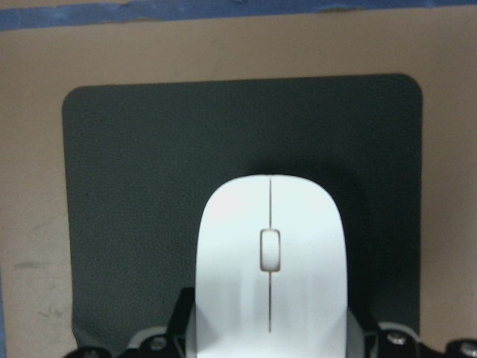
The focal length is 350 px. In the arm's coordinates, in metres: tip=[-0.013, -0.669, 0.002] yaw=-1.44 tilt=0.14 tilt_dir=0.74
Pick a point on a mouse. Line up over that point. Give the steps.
Mouse: pixel (272, 279)
Spot straight below the gripper: (265, 303)
Error right in the picture ≈ 0.003 m
Error up in the picture ≈ 0.019 m
Picture right, in the arm's axes = (cos(yaw), sin(yaw)) = (cos(-1.44), sin(-1.44)) = (0.130, -0.991)
Picture up, in the arm's axes = (-sin(yaw), cos(yaw)) = (0.991, 0.130)
Move = error right · picture right + error up · picture up = 0.003 · (0.130, -0.991) + 0.019 · (0.991, 0.130) = (0.019, -0.001) m
Goal = tip + move = (-0.013, -0.669) + (0.019, -0.001) = (0.006, -0.670) m
Distance to move = √(0.019² + (-0.001)²) = 0.019 m
Lined up already (within 0.02 m)? 0.019 < 0.02, so yes
